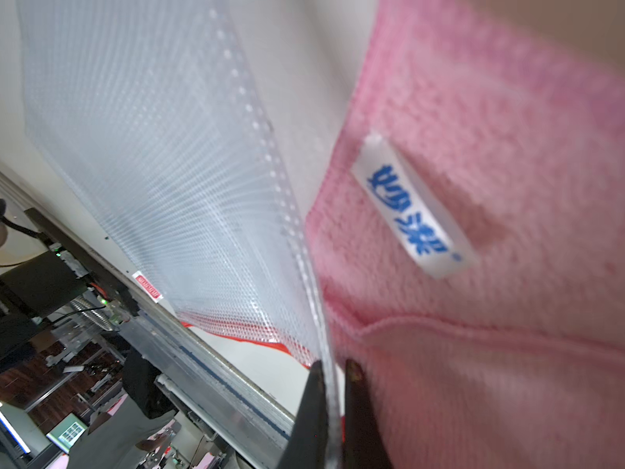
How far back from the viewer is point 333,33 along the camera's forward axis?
4.4 cm

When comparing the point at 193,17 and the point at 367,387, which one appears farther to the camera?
the point at 367,387

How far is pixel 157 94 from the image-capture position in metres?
0.067

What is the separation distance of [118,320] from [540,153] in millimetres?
449

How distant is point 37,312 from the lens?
0.332 meters

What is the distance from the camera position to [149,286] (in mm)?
263

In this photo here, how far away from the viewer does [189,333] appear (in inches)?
10.17

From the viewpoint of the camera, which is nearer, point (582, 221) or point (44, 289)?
point (582, 221)

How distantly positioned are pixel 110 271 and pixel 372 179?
358 mm

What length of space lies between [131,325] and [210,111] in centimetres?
44.4

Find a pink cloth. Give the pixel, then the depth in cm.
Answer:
[524,204], 4.0 cm

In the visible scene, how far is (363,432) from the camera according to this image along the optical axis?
0.062 metres

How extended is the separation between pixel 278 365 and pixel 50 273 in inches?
13.38

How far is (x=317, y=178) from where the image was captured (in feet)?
0.191

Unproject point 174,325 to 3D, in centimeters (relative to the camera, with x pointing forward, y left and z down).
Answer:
(27.0, 13.5, 8.3)

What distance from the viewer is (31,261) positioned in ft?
1.078

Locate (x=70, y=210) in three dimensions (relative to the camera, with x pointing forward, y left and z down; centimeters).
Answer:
(26.5, 22.8, -2.2)

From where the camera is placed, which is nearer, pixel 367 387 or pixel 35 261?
pixel 367 387
